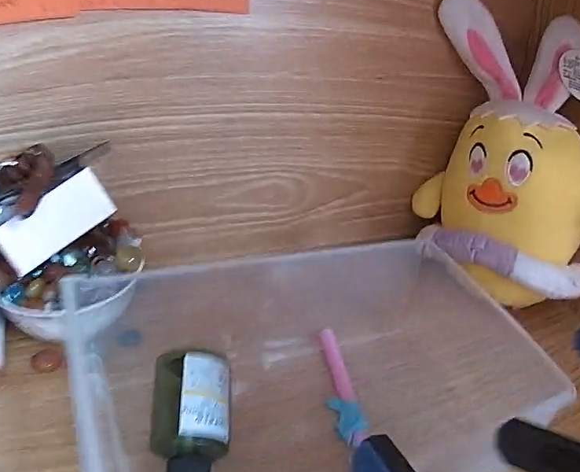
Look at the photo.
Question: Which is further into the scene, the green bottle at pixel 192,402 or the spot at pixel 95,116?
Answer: the spot at pixel 95,116

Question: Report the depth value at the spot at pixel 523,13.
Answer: about 0.431 meters

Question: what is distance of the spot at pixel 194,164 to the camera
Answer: about 0.366 meters

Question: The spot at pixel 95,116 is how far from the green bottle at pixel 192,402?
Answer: about 0.212 meters

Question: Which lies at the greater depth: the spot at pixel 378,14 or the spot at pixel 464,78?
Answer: the spot at pixel 464,78

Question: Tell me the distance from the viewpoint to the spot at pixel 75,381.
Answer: about 0.182 meters

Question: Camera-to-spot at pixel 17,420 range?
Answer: about 0.237 meters

